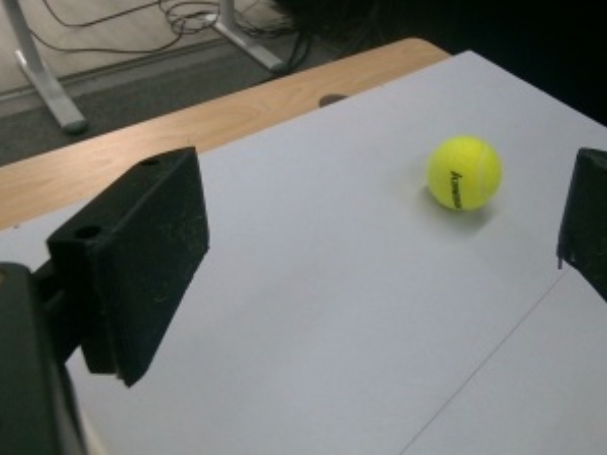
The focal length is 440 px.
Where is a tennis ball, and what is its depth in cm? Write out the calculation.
Pixel: (465, 172)
Edges: (428, 173), (500, 173)
Span in the image = 500 − 428 = 72 px
Actual span ≈ 6.1 cm
Depth = focal length × actual span / span in the image = 440 × 6.1 / 72 = 37.3 cm
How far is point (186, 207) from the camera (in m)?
0.092
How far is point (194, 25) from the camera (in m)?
2.027
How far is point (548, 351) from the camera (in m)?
0.325
